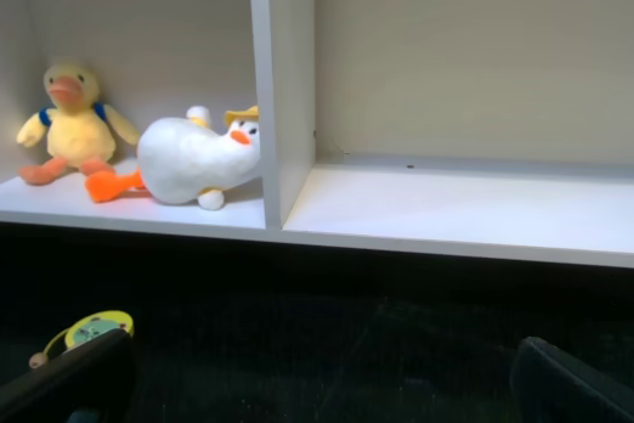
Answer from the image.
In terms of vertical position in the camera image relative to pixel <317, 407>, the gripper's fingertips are further up.
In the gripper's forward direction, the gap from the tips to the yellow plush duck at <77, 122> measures 13 in.
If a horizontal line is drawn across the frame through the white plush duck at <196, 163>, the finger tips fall below it.
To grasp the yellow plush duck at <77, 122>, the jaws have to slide left.
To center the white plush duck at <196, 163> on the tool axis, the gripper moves 4 in left and 2 in down.
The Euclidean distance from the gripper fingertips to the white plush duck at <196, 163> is 11 in.
